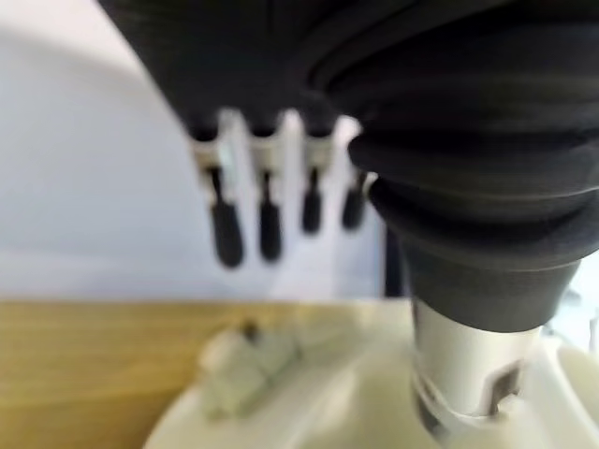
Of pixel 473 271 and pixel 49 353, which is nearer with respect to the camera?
pixel 473 271

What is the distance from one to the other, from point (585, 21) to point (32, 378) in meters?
0.252

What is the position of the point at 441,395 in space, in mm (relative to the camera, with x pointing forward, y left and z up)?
(143, -66, -75)

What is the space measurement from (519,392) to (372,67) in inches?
6.63

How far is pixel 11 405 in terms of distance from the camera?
0.502ft

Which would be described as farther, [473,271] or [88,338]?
[88,338]

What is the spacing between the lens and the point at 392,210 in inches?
3.40

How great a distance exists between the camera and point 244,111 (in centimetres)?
10.3

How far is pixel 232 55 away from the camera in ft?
0.246

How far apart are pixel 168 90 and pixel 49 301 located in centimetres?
15.5

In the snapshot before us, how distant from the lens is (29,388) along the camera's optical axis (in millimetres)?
158

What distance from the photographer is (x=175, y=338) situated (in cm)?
20.0

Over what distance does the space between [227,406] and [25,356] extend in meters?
0.114

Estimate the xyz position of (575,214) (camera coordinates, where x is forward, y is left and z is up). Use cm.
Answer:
(7.2, -6.6, 0.7)

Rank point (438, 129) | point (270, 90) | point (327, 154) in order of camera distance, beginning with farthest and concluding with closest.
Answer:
point (327, 154), point (270, 90), point (438, 129)

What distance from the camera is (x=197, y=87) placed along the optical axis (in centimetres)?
9.0

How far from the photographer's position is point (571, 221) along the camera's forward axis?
2.78 inches
